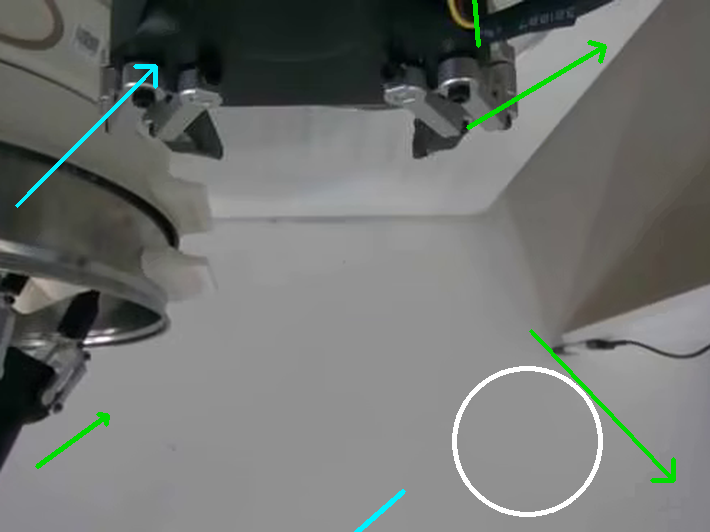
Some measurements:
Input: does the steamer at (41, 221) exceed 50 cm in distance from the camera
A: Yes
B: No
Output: B
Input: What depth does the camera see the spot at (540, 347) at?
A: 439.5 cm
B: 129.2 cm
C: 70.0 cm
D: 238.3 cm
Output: C
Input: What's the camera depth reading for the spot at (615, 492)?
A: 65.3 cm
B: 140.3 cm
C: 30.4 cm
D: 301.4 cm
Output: A
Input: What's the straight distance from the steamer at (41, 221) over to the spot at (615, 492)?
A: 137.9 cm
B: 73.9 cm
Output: B
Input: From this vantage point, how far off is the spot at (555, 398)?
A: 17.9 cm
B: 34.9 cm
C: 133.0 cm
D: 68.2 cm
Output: D
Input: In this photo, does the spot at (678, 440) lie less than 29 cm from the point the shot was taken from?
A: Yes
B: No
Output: B
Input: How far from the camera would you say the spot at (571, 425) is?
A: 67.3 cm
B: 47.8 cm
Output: A
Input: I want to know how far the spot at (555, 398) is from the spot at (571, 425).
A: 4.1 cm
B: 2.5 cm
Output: A
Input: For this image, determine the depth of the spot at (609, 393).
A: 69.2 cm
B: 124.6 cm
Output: A
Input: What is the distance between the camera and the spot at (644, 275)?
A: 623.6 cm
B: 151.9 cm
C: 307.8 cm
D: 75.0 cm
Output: D
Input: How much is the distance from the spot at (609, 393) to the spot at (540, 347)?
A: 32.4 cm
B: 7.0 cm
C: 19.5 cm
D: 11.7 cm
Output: D
